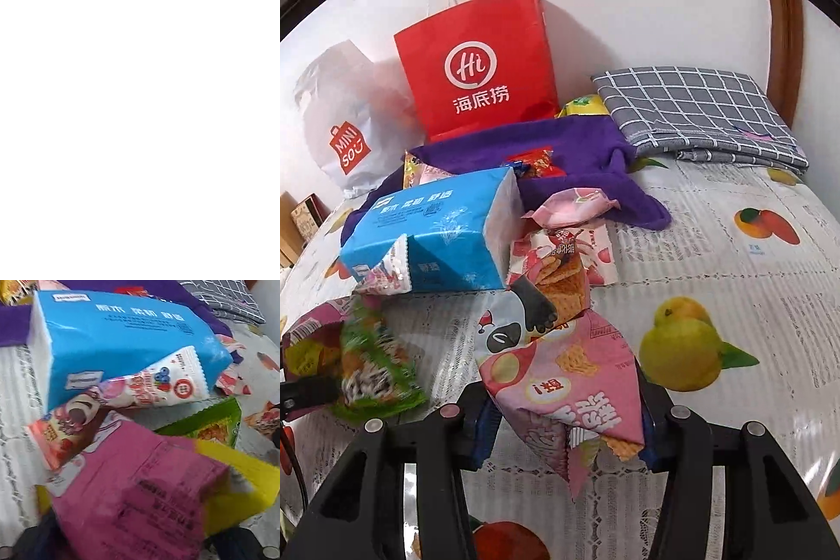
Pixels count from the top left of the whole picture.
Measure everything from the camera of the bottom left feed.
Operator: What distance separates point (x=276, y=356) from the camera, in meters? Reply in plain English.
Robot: The distance between the lens and point (x=276, y=356) is 0.441 m.
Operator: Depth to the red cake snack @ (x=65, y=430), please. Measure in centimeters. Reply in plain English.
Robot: The estimated depth of the red cake snack @ (x=65, y=430) from the camera is 12.6 cm.
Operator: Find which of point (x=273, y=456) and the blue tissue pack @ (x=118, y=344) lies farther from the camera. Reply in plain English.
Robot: For point (x=273, y=456) versus the blue tissue pack @ (x=118, y=344), the deeper object is point (x=273, y=456).
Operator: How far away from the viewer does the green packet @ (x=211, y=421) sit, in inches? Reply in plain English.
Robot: The range from the camera to the green packet @ (x=211, y=421) is 5.3 in.
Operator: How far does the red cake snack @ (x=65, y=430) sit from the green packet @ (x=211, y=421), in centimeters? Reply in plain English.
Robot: As the crow flies, the green packet @ (x=211, y=421) to the red cake snack @ (x=65, y=430) is 8.3 cm.
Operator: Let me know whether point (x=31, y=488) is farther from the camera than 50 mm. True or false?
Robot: True
